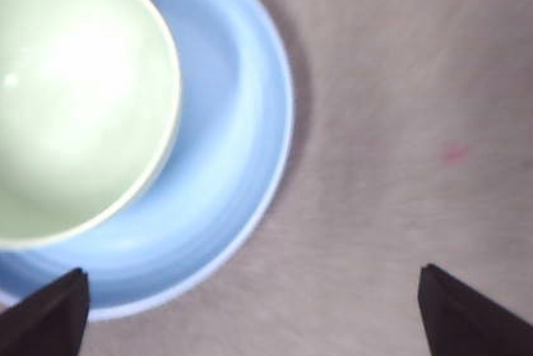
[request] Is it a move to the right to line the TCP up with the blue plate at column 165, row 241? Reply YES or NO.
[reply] NO.
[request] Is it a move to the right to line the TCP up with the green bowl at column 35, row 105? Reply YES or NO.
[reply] NO.
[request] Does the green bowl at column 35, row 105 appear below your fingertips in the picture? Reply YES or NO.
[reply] NO.
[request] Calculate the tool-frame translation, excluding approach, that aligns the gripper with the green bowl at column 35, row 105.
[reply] 0.126 m left / 0.025 m down.
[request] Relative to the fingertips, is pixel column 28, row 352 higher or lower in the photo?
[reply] Lower.
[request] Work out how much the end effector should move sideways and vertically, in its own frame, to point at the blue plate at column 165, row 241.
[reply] 0.046 m left / 0.080 m down.
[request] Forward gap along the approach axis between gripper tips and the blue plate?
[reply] About 0.155 m.
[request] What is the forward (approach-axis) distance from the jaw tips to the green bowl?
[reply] About 0.213 m.
